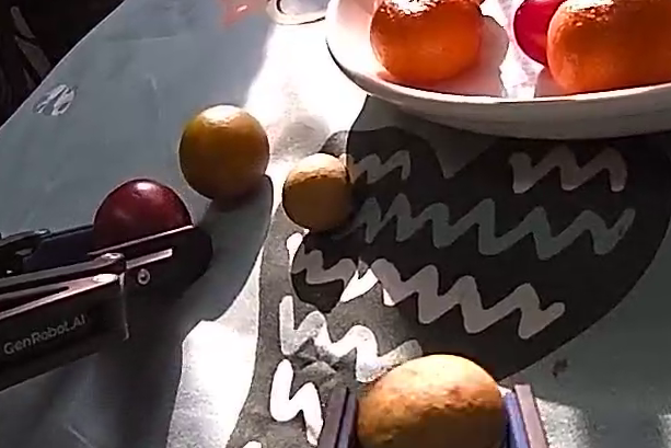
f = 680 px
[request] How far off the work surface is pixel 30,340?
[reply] It's 60 mm up.
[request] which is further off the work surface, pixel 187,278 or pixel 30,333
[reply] Pixel 30,333 is higher.
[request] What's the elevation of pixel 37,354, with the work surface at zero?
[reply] It's 56 mm up.
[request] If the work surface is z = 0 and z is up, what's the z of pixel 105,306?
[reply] It's 48 mm up.
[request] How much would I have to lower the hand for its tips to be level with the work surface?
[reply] The tips are 31 mm up.
